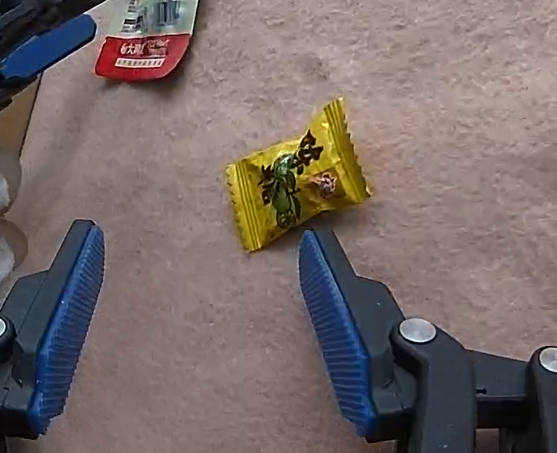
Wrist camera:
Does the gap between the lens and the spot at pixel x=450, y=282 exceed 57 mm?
Yes.
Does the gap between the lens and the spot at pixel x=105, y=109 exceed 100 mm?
Yes.
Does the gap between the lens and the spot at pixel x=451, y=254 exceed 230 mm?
No.
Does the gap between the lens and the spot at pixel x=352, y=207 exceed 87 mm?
Yes.
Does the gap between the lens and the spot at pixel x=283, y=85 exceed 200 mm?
No.
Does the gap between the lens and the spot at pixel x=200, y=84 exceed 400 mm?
No.
